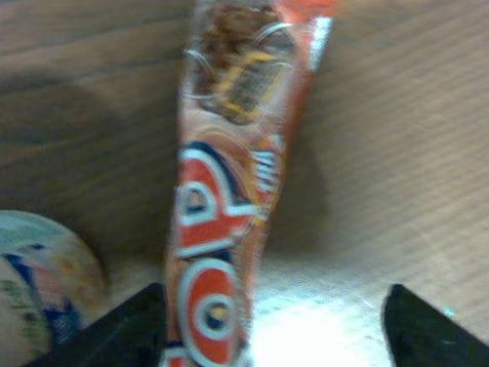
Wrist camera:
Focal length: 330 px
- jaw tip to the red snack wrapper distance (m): 0.037
